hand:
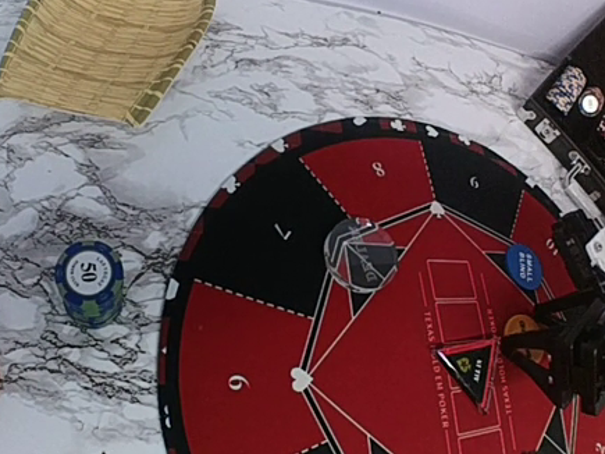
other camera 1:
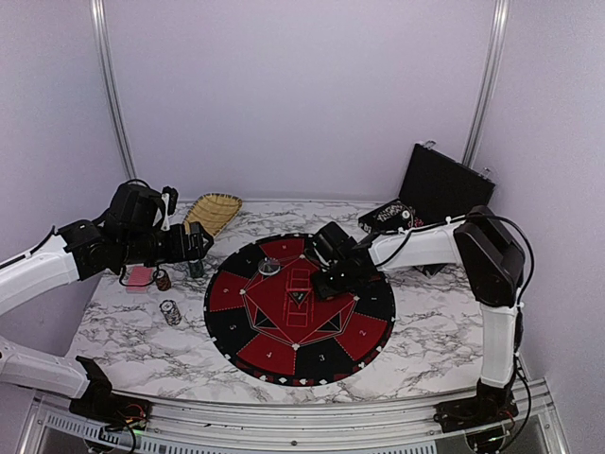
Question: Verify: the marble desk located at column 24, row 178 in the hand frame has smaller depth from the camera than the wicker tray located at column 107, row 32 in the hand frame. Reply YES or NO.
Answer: YES

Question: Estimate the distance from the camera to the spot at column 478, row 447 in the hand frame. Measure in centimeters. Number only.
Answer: 32.4

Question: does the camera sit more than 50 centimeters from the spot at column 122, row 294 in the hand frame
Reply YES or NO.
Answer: NO

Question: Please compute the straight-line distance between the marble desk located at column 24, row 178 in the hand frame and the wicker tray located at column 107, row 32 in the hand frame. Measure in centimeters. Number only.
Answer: 16.3

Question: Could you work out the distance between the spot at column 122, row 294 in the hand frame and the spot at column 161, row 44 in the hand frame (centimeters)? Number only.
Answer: 22.7

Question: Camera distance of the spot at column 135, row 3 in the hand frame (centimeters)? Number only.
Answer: 40.7

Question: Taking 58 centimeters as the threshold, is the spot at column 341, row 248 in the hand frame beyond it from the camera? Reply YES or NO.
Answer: NO

